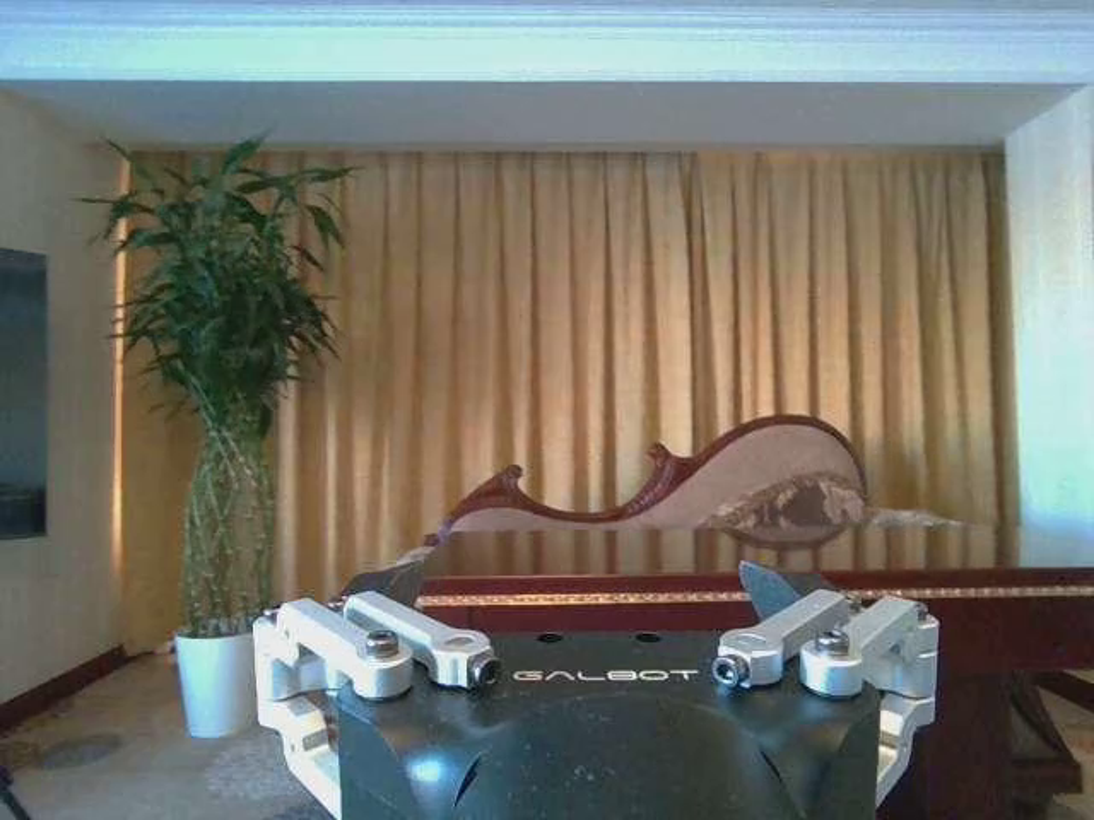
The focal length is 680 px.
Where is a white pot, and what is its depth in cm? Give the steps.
Pixel: (214, 665)
Opposite edges: (213, 637), (219, 734)
Size in the image = sqrt((219 - 213)**2 + (734 - 637)**2) = 97 px
Physical size ~ 34.4 cm
Depth = focal length * physical size / size in the image = 680 * 34.4 / 97 = 241.2 cm
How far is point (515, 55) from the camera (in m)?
2.374
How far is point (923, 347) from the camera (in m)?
3.257
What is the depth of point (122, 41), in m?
2.330
